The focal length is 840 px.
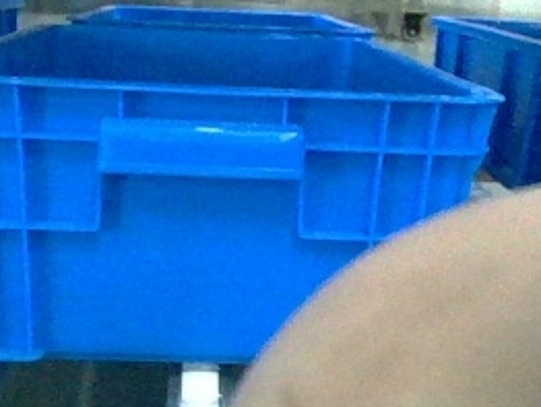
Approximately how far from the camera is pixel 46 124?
430mm

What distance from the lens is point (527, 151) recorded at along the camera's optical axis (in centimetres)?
91.0

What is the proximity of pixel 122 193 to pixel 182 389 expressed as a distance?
0.118m

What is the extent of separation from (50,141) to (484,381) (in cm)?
39.1

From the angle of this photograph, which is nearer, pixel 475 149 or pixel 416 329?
pixel 416 329

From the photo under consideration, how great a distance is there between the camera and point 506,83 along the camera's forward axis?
984 mm

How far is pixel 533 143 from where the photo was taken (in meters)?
0.908

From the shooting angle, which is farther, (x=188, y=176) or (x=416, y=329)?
(x=188, y=176)

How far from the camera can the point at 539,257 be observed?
3.01 inches

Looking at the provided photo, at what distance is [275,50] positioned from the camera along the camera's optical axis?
33.14 inches

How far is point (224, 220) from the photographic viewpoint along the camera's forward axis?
0.455 meters

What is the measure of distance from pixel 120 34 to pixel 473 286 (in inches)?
30.70

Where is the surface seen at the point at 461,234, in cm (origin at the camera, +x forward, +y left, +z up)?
(8.4, -1.9, -0.3)

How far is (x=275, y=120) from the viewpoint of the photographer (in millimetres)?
436

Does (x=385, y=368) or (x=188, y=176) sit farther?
(x=188, y=176)

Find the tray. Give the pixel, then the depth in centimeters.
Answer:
(364, 184), 45.3 centimeters

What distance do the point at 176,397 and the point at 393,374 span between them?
0.416m

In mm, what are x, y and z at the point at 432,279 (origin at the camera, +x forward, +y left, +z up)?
(79, -15, -7)
